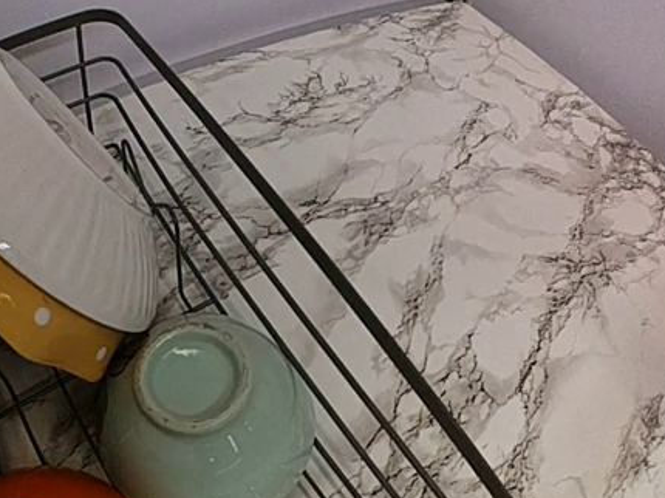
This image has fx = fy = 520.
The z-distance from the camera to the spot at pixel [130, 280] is 21.7 centimeters.
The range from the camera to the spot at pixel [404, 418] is 30.9 centimeters.
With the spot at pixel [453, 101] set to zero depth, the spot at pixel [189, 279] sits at -17.7 centimeters.
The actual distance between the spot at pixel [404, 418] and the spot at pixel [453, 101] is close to 33.7 centimeters.
